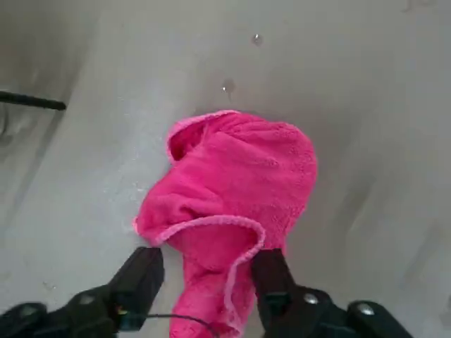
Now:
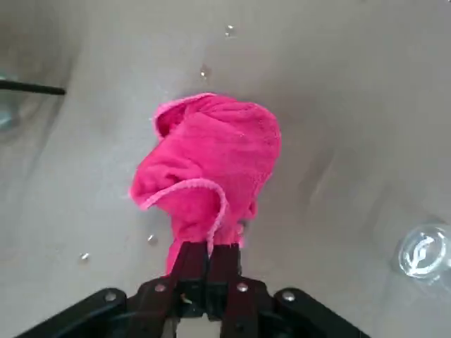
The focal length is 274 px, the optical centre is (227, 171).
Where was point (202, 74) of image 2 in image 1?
[223, 88]
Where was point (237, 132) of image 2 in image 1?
[266, 157]
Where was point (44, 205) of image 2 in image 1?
[33, 237]
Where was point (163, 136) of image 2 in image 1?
[177, 160]
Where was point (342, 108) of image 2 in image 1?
[386, 130]
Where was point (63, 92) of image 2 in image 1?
[63, 107]
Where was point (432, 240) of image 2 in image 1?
out of view
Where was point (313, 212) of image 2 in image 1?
[349, 251]
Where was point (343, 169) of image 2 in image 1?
[385, 201]
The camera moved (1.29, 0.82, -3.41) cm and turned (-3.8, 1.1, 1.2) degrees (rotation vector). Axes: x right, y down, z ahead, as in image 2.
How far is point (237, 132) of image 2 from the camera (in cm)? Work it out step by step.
In image 1: (266, 157)
Lens distortion: small
With the camera's turn undone = (266, 157) rotated by (3.8, -1.1, -1.2) degrees = (260, 138)
Disparity in x = 260 − 237 = 23 px
Pixels from centre = 260 − 227 = 33 px
Depth = (focal length × move right − pixels from centre × move ahead) / disparity = (274 × 1.29 − 33 × (-3.41)) / 23 = (353.46 − (-112.53)) / 23 = 465.99 / 23 = 20.3 cm
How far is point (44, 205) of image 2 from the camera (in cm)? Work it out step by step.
In image 1: (33, 237)
Lens distortion: small
With the camera's turn undone = (33, 237) rotated by (3.8, -1.1, -1.2) degrees = (29, 223)
Disparity in y = 223 − 205 = 18 px
Pixels from centre = 223 − 171 = 52 px
Depth = (focal length × move down − pixels from centre × move ahead) / disparity = (274 × 0.82 − 52 × (-3.41)) / 18 = (224.68 − (-177.32)) / 18 = 402 / 18 = 22.3 cm
